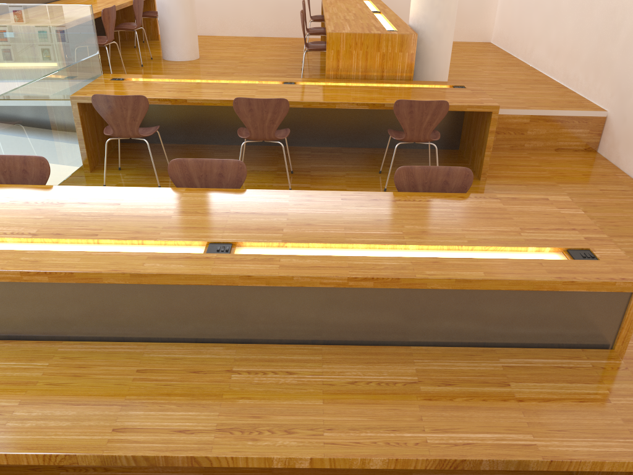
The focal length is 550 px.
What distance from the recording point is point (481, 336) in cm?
211

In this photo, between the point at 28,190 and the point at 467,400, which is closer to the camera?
the point at 467,400

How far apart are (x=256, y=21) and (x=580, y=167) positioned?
5.18 metres

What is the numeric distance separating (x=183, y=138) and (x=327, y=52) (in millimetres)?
1483

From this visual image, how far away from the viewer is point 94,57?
453cm

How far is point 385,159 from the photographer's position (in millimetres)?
4743

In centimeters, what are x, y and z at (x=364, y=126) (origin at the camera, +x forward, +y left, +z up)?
(489, -43, 99)

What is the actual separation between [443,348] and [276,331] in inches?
25.5

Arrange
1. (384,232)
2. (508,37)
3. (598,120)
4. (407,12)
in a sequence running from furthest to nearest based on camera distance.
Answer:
(407,12), (508,37), (598,120), (384,232)

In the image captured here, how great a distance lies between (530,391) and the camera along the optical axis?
6.30 feet

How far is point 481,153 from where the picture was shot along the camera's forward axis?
4336 millimetres

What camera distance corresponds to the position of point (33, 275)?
1.96m

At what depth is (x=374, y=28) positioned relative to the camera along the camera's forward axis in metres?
4.81

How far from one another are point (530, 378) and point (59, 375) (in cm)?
168

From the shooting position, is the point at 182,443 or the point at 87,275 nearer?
the point at 182,443

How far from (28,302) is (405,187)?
173 centimetres

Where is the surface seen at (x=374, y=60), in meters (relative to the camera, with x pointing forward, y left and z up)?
(4.68, -0.49, 1.51)

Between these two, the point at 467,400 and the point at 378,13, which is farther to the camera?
the point at 378,13

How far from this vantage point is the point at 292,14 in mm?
7904

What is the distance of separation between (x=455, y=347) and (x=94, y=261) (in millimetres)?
1400

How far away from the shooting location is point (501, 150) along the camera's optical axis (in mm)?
5012

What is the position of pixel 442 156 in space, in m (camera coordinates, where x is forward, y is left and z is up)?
(4.83, -1.11, 0.71)

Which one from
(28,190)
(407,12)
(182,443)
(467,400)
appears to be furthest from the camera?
(407,12)
